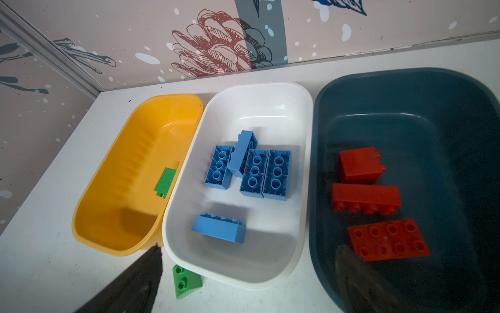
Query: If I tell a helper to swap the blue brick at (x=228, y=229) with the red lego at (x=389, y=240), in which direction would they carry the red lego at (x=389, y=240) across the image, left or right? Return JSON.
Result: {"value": "left"}
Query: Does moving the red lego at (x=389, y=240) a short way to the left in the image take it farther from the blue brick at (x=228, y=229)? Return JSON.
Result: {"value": "no"}
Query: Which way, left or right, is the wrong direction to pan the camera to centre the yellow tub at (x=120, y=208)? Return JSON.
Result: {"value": "right"}
